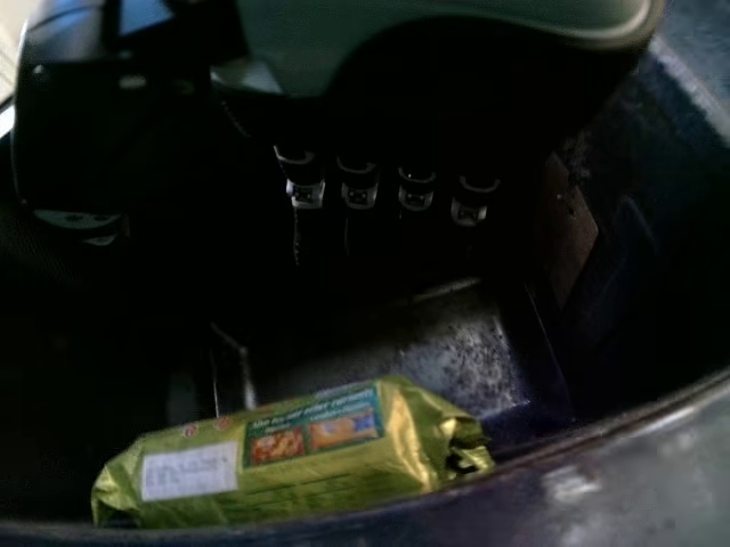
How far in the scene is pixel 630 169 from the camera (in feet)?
0.41

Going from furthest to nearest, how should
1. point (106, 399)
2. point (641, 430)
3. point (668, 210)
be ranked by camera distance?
point (106, 399), point (668, 210), point (641, 430)

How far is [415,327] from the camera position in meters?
0.36

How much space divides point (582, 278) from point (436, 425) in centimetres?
12.9

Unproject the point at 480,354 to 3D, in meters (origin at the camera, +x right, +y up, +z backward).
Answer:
(0.083, -0.090, -0.335)

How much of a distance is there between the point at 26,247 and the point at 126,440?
140mm

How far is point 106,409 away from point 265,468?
0.590ft

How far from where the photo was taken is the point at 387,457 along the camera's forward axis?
11.3cm

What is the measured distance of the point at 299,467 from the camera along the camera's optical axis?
115 mm

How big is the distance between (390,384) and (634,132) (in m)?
0.11

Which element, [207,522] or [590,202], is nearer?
[207,522]

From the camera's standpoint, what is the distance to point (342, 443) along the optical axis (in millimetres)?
118

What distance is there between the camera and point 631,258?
0.472ft

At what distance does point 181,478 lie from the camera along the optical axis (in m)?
0.12

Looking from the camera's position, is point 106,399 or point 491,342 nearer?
point 106,399

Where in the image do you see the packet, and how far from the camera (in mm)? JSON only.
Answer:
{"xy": [309, 457], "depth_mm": 116}

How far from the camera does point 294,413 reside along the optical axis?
132mm

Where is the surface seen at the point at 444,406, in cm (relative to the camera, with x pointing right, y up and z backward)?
(2.0, -4.9, -12.2)
